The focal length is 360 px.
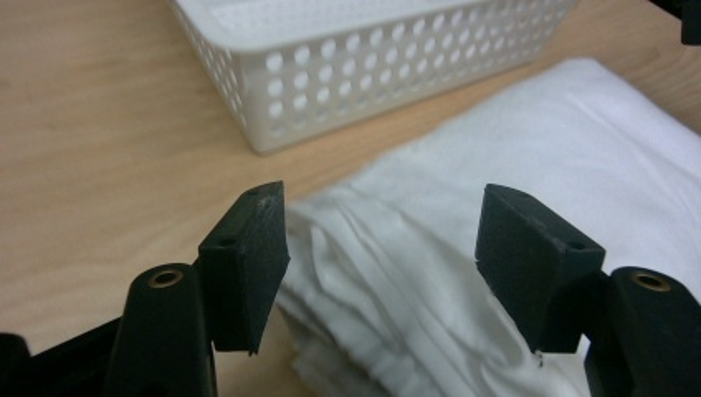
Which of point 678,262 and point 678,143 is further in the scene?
point 678,143

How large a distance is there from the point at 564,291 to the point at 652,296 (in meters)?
0.014

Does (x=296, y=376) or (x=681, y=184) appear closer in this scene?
(x=296, y=376)

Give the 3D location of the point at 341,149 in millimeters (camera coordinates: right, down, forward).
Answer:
(-6, -33, 238)

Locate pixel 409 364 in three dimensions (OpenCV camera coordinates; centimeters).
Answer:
(2.5, 7.1, 15.4)

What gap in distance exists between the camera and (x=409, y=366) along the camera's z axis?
153 millimetres

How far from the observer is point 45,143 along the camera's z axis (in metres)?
0.213

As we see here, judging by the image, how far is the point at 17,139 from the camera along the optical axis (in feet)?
0.695

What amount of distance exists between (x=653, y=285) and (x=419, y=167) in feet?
0.531

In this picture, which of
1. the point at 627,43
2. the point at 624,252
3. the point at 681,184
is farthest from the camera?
the point at 627,43

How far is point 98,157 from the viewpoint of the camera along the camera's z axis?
0.211 meters

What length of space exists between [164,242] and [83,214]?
4.8 cm

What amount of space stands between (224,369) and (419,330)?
0.290 feet

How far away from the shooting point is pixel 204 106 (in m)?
0.244

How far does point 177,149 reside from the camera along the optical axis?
0.222 m

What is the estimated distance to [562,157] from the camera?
0.737ft

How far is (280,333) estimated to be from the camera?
0.170 metres

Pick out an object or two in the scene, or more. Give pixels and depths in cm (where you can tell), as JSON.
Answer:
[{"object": "white perforated plastic basket", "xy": [348, 75], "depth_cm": 20.5}, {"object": "towel", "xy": [463, 273]}]
